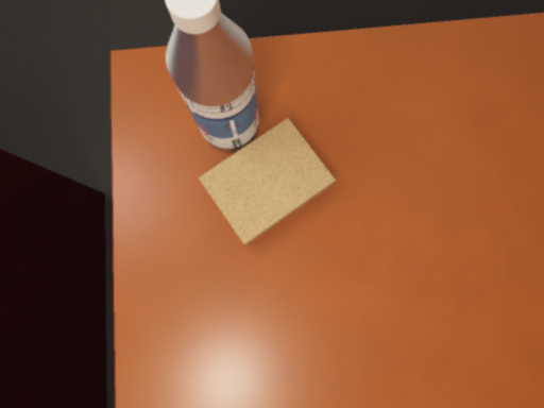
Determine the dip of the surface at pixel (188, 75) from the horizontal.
63 deg
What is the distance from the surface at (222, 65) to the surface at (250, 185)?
0.13 metres
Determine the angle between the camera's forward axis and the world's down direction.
10 deg
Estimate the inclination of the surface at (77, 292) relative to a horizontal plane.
90 deg
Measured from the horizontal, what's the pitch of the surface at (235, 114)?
90 deg
